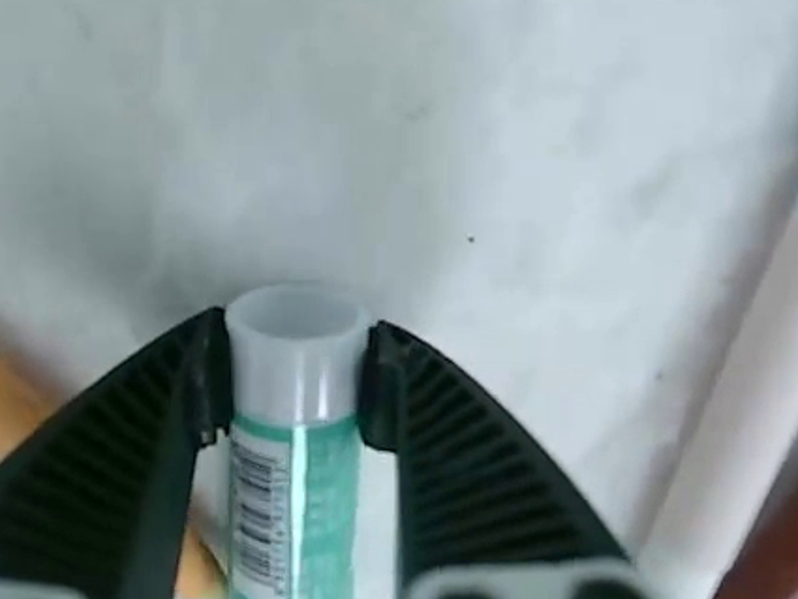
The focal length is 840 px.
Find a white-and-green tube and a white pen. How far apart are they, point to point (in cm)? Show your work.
White-and-green tube: pixel (290, 477), depth ≈ 12.7 cm
White pen: pixel (797, 385), depth ≈ 14.3 cm
Difference in the image plane ≈ 8.6 cm
Depth difference = 14.3 - 12.7 = 1.6 cm
Straight-line distance = √(difference in the image plane² + depth difference²) = √(8.6² + 1.6²) = 8.7 cm
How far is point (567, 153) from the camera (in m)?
0.137
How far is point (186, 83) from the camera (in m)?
0.130
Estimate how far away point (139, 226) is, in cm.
14.0
